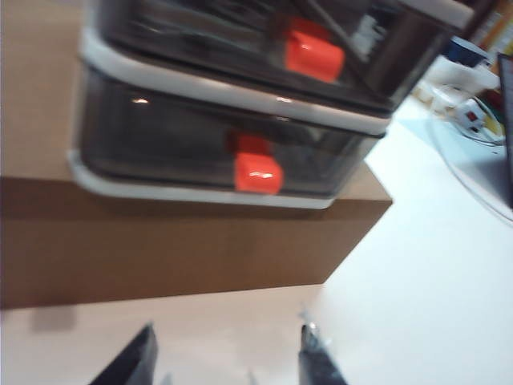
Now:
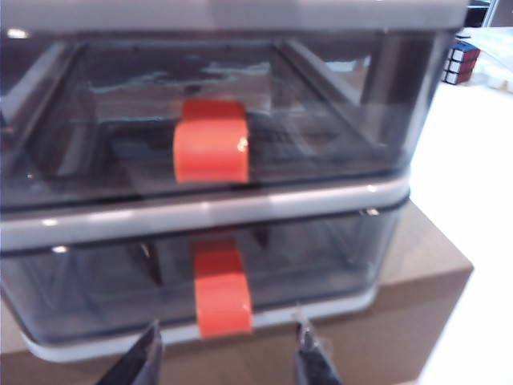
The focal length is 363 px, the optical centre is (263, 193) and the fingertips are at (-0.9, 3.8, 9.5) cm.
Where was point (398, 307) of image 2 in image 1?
[340, 217]
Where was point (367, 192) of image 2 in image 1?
[369, 121]
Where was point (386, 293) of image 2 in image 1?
[337, 205]
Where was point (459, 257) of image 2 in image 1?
[385, 194]
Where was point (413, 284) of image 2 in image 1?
[355, 203]
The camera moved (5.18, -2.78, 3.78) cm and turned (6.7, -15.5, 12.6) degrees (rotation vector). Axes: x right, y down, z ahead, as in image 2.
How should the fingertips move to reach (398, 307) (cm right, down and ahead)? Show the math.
Match in image 1: (340, 217)
Lens distortion: small
Corrected for the turn = (340, 217) rotated by (-6.7, 15.5, -12.6) degrees = (462, 234)
Disparity in y = 234 - 307 = -73 px
Pixels from centre = 234 - 193 = 41 px
Depth = (focal length * move down - pixels from centre * move ahead) / disparity = (363 * (-2.78) - 41 * 3.78) / (-73) = (-1009.14 - 154.98) / (-73) = -1164.12 / (-73) = 15.9 cm
Right of the camera = (x - centre x) * depth / focal length = (398 - 263) * 15.9 / 363 = 5.9 cm
Down from the camera = (y - centre y) * depth / focal length = (307 - 193) * 15.9 / 363 = 5.0 cm
From the fingertips = (right, down, depth) - fingertips = (5.9, 5.0, 15.9) - (-0.9, 3.8, 9.5) = (6.8, 1.2, 6.4) cm
Between the fingers? no
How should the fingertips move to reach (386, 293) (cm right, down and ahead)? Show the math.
Match in image 1: (337, 205)
Lens distortion: small
Corrected for the turn = (337, 205) rotated by (-6.7, 15.5, -12.6) degrees = (455, 221)
Disparity in y = 221 - 293 = -72 px
Pixels from centre = 221 - 193 = 28 px
Depth = (focal length * move down - pixels from centre * move ahead) / disparity = (363 * (-2.78) - 28 * 3.78) / (-72) = (-1009.14 - 105.84) / (-72) = -1114.98 / (-72) = 15.5 cm
Right of the camera = (x - centre x) * depth / focal length = (386 - 263) * 15.5 / 363 = 5.3 cm
Down from the camera = (y - centre y) * depth / focal length = (293 - 193) * 15.5 / 363 = 4.3 cm
From the fingertips = (right, down, depth) - fingertips = (5.3, 4.3, 15.5) - (-0.9, 3.8, 9.5) = (6.2, 0.5, 6.0) cm
Between the fingers? no
